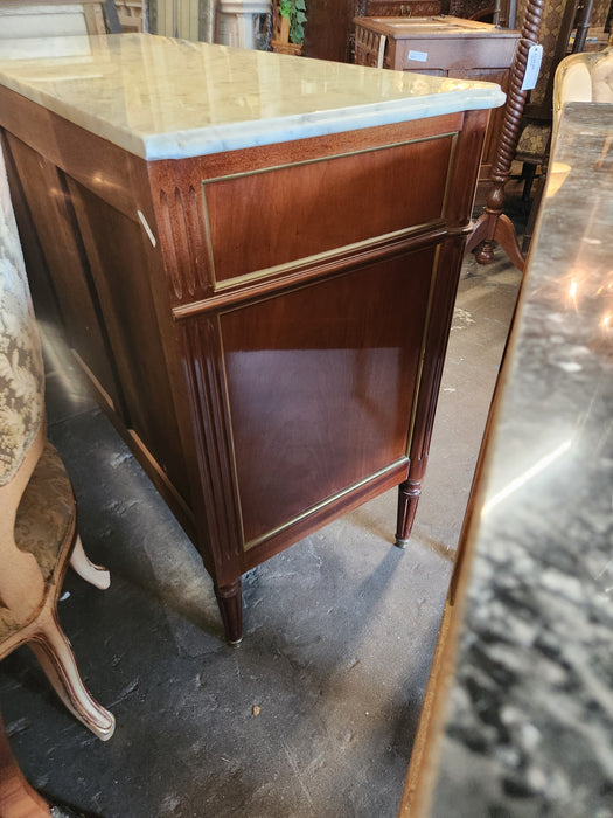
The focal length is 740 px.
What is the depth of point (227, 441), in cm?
110.9
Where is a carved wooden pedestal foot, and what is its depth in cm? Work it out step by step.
Location: (406, 510)
Edge pixels: (401, 547), (411, 480)
Size in the image = sqrt((411 - 401)**2 + (547 - 480)**2) = 68 px
Physical size ~ 14.0 cm
Distance = focal length * physical size / size in the image = 740 * 14.0 / 68 = 152.4 cm
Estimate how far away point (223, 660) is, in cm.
137.6
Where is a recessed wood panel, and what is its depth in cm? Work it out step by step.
Location: (132, 326)
Edge pixels: (74, 181), (188, 501)
Size in the image = sqrt((188 - 74)**2 + (501 - 181)**2) = 340 px
Physical size ~ 55.7 cm
Distance = focal length * physical size / size in the image = 740 * 55.7 / 340 = 121.2 cm
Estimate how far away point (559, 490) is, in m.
0.50
